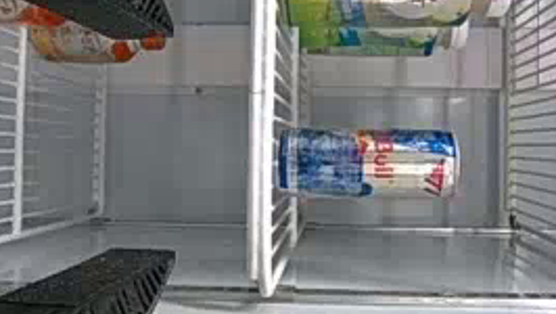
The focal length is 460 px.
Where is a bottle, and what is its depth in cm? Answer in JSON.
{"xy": [67, 42], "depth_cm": 46.6}
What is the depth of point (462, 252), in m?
0.47
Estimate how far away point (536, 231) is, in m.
0.53
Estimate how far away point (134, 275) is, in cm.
14.0
